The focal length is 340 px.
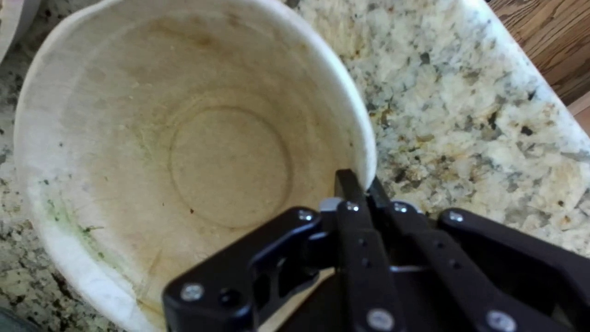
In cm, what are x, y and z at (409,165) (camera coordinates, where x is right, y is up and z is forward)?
(7.3, 0.0, 22.1)

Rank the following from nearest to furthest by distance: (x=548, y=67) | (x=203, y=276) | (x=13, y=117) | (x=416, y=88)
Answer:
(x=203, y=276)
(x=416, y=88)
(x=13, y=117)
(x=548, y=67)

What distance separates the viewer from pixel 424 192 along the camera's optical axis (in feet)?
0.735

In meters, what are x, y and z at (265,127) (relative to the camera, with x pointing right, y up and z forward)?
(-0.020, 0.024, 0.213)

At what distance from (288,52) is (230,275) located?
116 mm

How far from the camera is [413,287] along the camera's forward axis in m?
0.089

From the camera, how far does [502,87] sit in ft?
0.666

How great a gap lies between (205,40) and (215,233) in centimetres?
12.5

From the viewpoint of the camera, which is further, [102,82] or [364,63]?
[364,63]

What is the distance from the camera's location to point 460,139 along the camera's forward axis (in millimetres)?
213

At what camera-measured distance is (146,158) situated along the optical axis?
0.221m

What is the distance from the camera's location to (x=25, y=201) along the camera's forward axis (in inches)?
7.02

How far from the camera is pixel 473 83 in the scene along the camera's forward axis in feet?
0.671

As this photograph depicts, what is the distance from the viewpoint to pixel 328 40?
0.686 feet

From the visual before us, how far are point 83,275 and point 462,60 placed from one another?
246 mm

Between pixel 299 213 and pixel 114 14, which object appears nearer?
pixel 299 213

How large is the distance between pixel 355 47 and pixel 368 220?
128 millimetres

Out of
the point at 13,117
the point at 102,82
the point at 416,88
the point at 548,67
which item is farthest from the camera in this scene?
the point at 548,67

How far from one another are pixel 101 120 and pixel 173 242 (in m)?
0.088

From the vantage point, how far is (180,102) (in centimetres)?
21.2

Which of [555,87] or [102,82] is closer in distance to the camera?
[102,82]

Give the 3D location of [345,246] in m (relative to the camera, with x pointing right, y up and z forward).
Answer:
(0.014, -0.023, 0.096)

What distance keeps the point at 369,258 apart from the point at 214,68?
0.149 metres
